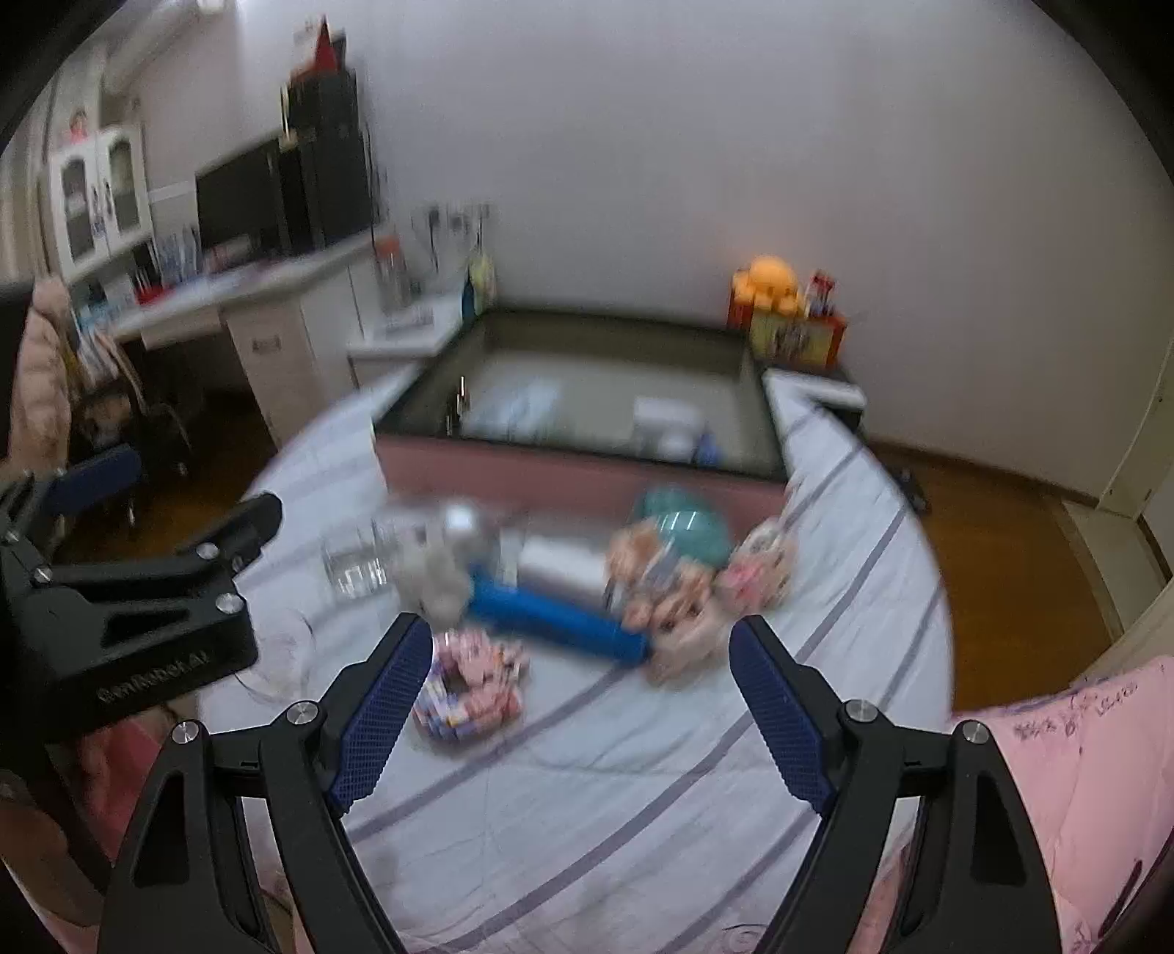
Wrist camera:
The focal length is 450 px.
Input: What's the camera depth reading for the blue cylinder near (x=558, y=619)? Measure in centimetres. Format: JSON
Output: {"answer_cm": 22.3}
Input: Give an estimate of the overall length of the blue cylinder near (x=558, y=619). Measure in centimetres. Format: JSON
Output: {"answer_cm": 9.8}
